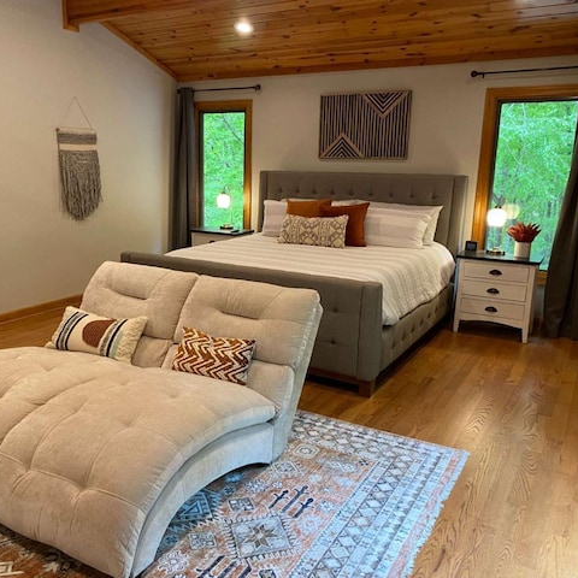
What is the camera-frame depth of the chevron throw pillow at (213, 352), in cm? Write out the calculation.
Opposite edges: (177, 346), (251, 363)
True size across the view ≈ 34.1 cm
Size in pixels = √((251 − 177)² + (363 − 346)²) = 76 px
Focal length ≈ 570 px
Depth = focal length × true size / size in pixels = 570 × 34.1 / 76 = 255.8 cm
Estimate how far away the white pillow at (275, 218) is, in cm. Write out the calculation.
Opposite edges: (276, 200), (273, 237)
True size across the view ≈ 34.8 cm
Size in pixels = √((276 − 273)² + (237 − 200)²) = 37 px
Depth = focal length × true size / size in pixels = 570 × 34.8 / 37 = 536.1 cm
